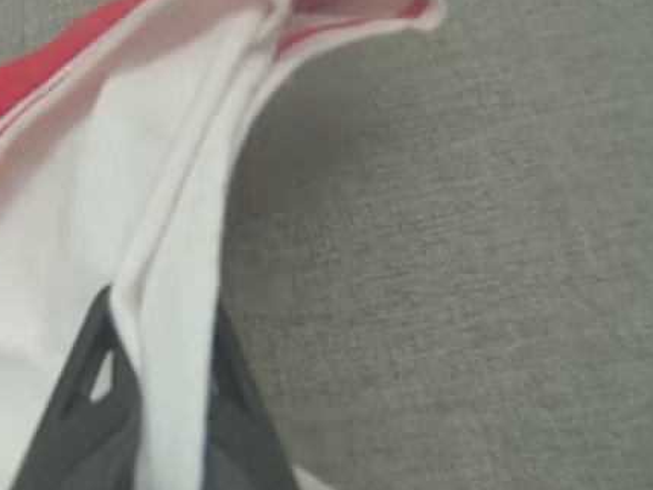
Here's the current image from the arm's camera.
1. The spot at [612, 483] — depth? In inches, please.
Around 5.0 inches.
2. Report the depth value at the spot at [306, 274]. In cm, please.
About 14.6 centimeters from the camera.
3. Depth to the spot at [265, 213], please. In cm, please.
Around 15.3 centimeters.
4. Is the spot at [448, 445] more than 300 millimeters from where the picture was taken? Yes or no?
no
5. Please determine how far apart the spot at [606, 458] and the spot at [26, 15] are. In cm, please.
They're about 16.7 centimeters apart.
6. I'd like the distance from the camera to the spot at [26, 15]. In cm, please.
That's 19.0 centimeters.
